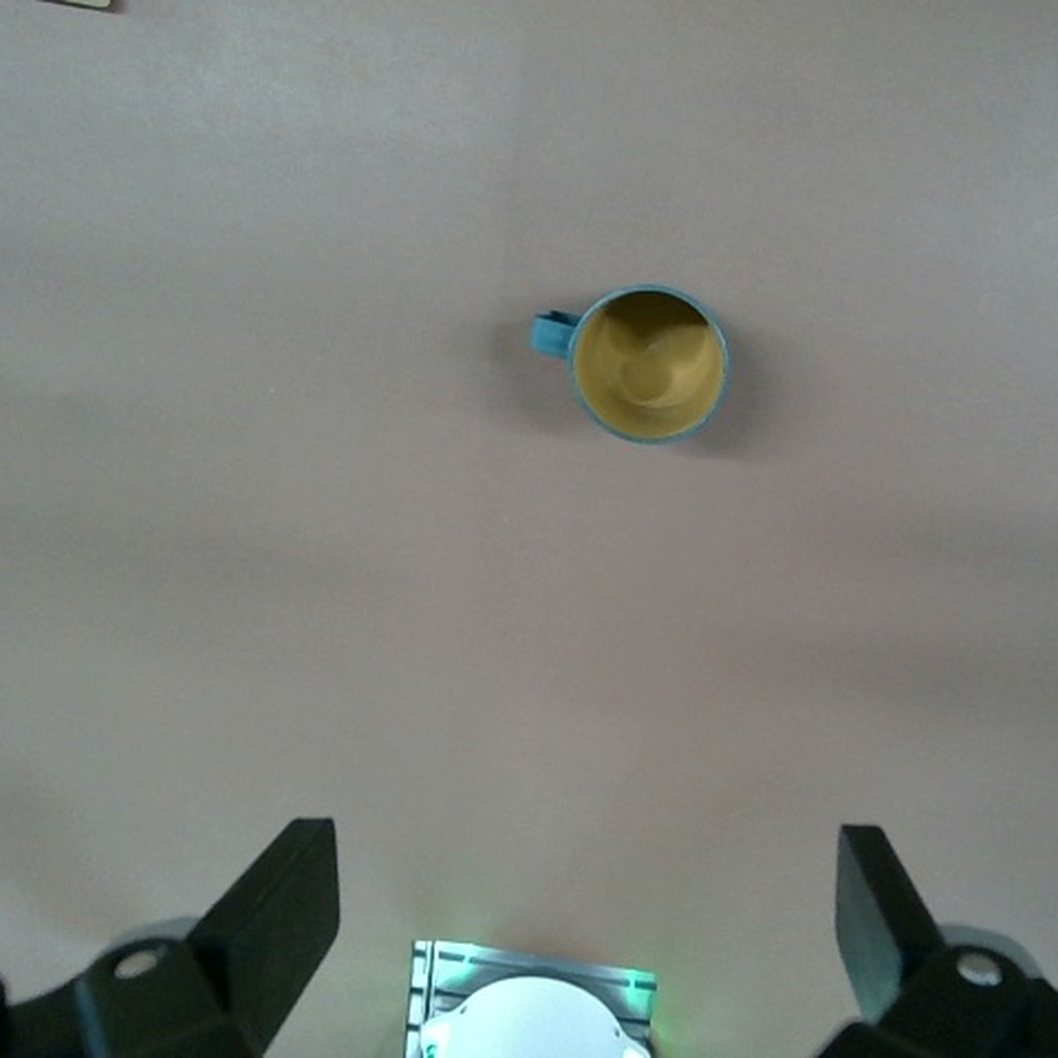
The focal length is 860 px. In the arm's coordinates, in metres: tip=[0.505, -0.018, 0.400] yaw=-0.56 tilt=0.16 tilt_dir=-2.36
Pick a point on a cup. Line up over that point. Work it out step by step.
Cup: pixel (651, 364)
Going straight down, the gripper lands at: (651, 454)
Offset right in the picture ≈ 0.001 m
Offset up in the picture ≈ 0.057 m
Picture right, in the arm's axes = (cos(yaw), sin(yaw)) = (cos(-0.56), sin(-0.56)) = (0.847, -0.531)
Picture up, in the arm's axes = (-sin(yaw), cos(yaw)) = (0.531, 0.847)
Move = offset right × picture right + offset up × picture up = 0.001 × (0.847, -0.531) + 0.057 × (0.531, 0.847) = (0.031, 0.048) m
Target = tip + move = (0.505, -0.018) + (0.031, 0.048) = (0.536, 0.030) m
Length of the move = √(0.031² + 0.048²) = 0.057 m
Already lined up (within 0.02 m)? 0.057 ≥ 0.02, so no
